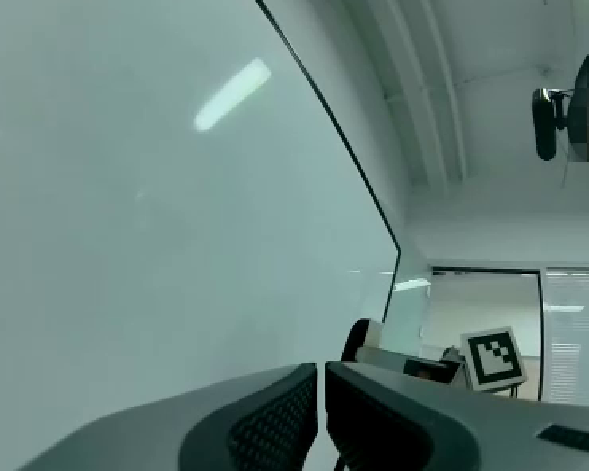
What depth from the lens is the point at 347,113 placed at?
1.471 meters

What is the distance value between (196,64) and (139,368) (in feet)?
1.293

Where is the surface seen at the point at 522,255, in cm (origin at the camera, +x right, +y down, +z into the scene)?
(195.5, 14.3, 154.8)

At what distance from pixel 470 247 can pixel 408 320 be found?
105.5 centimetres

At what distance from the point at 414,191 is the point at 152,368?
2.880 meters

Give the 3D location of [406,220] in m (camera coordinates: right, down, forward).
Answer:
(1.204, -0.175, 2.422)

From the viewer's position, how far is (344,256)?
21.58 inches

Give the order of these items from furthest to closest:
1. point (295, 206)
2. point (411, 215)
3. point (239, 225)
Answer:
1. point (411, 215)
2. point (295, 206)
3. point (239, 225)

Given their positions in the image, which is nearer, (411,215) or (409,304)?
(409,304)

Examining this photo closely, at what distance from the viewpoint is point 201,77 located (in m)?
0.301

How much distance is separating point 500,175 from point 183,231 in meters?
2.976

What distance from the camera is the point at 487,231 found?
6.060 feet

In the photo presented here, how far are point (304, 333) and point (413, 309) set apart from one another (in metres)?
1.446

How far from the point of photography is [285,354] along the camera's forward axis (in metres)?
0.388

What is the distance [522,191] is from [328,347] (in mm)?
2654

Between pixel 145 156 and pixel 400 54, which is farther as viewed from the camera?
pixel 400 54

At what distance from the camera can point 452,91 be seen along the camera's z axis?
5.251ft

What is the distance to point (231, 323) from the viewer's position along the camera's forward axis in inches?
12.56

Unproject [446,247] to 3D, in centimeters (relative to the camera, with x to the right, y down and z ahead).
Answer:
(143.6, 9.9, 201.6)

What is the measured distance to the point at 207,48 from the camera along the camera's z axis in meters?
0.306

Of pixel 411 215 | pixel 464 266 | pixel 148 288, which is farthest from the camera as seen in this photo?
pixel 411 215

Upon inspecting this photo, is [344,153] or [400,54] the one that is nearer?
[344,153]

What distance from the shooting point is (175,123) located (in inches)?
10.89
